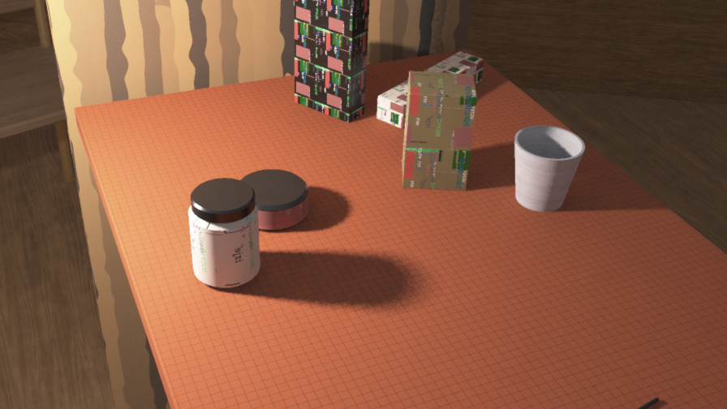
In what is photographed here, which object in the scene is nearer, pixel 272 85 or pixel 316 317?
pixel 316 317

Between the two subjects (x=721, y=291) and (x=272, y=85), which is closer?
(x=721, y=291)

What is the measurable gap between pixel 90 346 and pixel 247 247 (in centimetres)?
142.7

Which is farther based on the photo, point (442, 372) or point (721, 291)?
point (721, 291)

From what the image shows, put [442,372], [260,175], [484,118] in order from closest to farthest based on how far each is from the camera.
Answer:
[442,372] → [260,175] → [484,118]

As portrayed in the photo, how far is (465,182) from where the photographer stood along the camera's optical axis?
3.479ft

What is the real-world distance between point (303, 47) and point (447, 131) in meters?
0.275

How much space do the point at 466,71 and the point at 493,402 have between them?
0.621 metres

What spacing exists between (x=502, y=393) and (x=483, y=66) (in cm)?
64.9

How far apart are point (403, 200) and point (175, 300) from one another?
309 mm

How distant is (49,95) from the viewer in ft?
7.401

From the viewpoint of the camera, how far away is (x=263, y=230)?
3.219 ft

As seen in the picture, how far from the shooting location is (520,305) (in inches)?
35.15

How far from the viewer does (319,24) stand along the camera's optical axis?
1.150m

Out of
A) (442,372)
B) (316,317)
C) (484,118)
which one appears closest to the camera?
(442,372)

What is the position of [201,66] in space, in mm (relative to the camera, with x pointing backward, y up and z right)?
(-1281, 204, -239)

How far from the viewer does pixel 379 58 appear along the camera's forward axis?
1401 millimetres

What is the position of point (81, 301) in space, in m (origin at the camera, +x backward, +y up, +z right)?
(-2.287, -0.255, -0.743)

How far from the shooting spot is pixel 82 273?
238.1 cm

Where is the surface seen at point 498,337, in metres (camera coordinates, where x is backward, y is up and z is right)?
(-0.852, -0.130, 0.133)

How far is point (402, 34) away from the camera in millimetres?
1393

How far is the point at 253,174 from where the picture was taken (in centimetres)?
101.3

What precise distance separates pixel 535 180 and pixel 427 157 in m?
0.131
